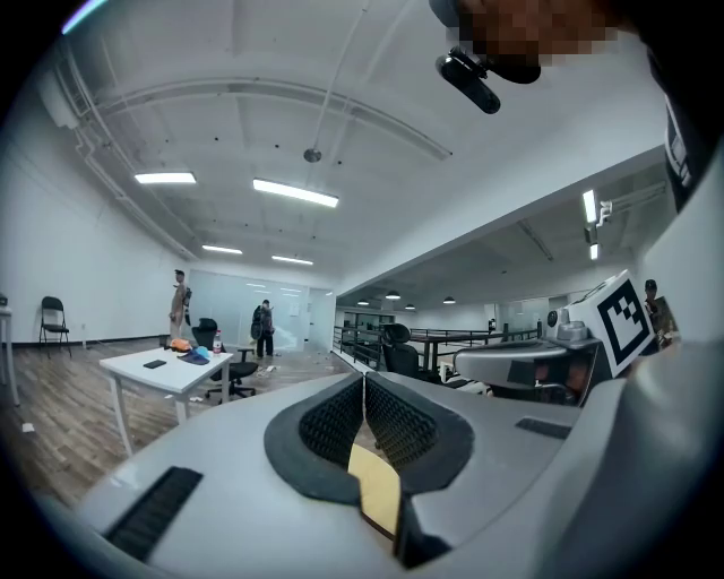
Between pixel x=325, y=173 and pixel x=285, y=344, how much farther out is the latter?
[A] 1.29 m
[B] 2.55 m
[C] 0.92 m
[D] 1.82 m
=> B
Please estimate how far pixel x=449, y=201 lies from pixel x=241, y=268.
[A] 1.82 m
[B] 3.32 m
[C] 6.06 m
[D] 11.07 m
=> C
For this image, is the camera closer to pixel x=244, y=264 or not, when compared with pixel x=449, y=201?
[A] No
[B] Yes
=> A
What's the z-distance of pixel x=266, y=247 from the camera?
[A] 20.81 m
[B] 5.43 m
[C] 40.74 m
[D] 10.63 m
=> B
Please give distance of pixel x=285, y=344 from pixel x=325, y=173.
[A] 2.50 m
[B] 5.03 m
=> B
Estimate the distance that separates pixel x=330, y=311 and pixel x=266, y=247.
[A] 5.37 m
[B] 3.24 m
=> B
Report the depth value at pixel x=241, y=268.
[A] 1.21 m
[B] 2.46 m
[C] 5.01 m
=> C
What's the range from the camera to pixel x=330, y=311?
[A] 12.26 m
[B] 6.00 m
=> B
